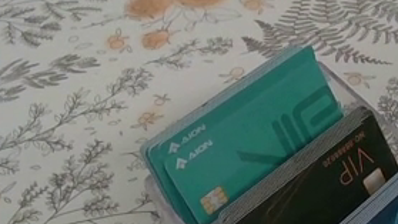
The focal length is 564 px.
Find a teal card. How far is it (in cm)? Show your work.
Location: (236, 140)
Opposite edges: (163, 193), (328, 83)
Apparent span = √((328 - 163)² + (193 - 83)²) = 198 px
True span ≈ 9.1 cm
Distance from the camera = focal length × true span / apparent span = 564 × 9.1 / 198 = 25.9 cm
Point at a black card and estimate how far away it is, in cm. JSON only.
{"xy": [307, 204], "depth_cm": 23.5}
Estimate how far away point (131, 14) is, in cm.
40.0
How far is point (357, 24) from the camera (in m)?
0.381
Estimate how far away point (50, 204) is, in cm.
30.4
